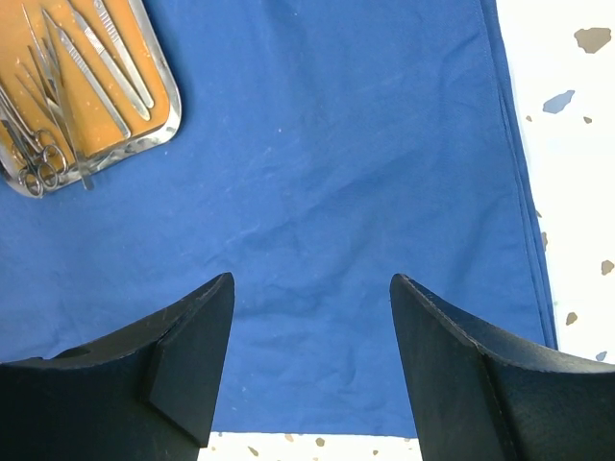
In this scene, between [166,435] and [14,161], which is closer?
[166,435]

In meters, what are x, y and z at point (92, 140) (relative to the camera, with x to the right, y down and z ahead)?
(-0.215, -0.093, 0.362)

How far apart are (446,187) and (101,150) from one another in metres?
0.318

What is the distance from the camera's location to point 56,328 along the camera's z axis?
50.1cm

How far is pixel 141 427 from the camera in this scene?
0.233ft

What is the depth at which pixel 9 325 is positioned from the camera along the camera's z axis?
1.743 feet

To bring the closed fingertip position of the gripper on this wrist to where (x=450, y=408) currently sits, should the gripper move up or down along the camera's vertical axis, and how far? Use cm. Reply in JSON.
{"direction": "down", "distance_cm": 2.1}

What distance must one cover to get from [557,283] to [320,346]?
0.698 ft

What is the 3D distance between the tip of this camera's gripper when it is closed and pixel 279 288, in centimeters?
21.6

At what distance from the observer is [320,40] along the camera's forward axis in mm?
272

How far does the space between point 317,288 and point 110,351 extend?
0.278 metres

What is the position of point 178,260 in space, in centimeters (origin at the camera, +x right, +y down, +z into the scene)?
(-14.1, 2.5, 38.8)

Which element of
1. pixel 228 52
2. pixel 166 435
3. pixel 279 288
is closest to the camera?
pixel 166 435

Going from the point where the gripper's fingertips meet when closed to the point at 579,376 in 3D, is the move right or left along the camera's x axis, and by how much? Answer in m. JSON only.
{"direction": "right", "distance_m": 0.033}

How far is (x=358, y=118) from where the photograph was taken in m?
0.282

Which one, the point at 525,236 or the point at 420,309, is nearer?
the point at 420,309

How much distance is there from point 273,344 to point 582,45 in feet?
1.145

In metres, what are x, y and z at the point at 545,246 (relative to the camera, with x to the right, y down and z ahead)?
(0.172, 0.007, 0.280)

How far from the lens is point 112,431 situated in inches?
2.51

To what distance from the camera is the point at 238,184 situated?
0.333m

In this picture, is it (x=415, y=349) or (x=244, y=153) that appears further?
(x=244, y=153)

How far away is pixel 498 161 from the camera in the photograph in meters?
0.265

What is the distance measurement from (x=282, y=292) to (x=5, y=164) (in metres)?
0.334

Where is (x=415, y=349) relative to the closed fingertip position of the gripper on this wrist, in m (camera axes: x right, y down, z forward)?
(0.031, 0.016, -0.037)

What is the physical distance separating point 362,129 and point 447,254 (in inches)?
4.68

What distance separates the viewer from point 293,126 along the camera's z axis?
29.9cm

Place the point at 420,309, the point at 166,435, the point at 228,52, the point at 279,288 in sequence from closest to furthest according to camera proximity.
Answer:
the point at 166,435, the point at 420,309, the point at 228,52, the point at 279,288
